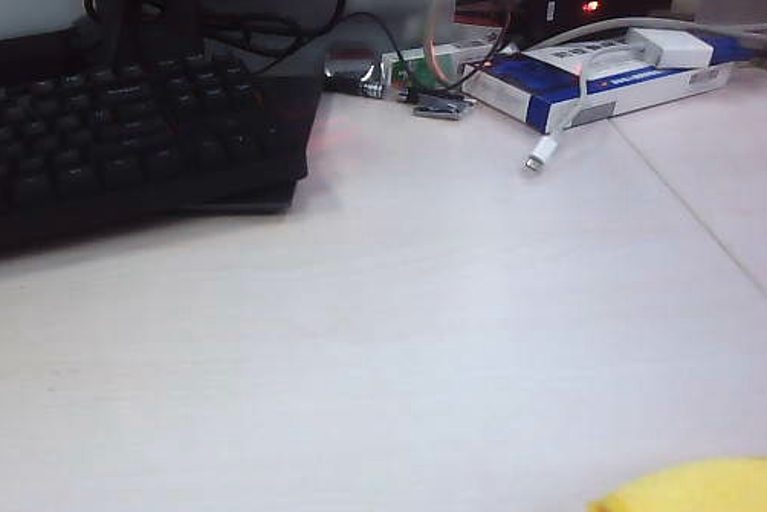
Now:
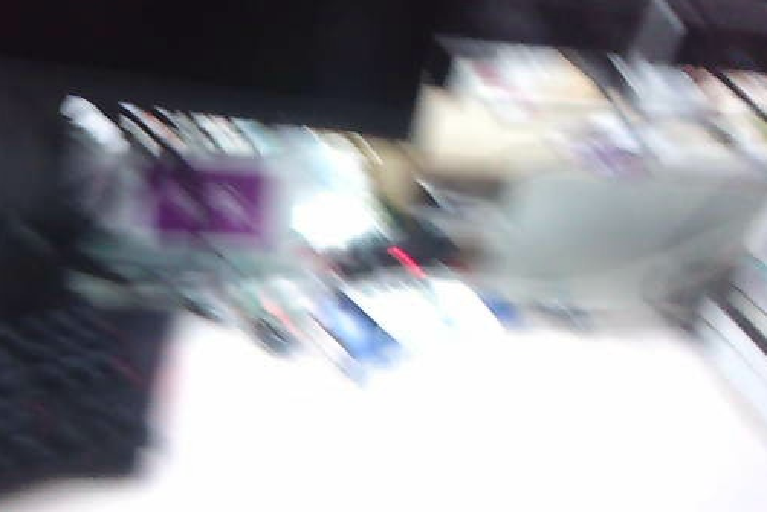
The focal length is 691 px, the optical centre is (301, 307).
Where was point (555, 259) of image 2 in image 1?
out of view
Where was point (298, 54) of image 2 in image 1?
out of view
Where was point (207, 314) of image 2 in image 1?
[362, 92]
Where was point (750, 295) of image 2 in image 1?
out of view
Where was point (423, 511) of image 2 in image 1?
[662, 234]
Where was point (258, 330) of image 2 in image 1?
[422, 98]
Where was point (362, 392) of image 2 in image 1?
[559, 142]
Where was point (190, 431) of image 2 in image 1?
[348, 179]
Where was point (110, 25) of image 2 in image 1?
out of view
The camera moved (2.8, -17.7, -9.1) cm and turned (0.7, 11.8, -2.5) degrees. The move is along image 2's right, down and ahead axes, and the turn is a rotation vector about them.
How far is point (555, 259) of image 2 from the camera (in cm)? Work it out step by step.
In image 1: out of view, so can't triangulate
Depth: about 70.5 cm
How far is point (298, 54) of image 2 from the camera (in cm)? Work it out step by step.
In image 1: out of view, so can't triangulate
Depth: about 37.9 cm
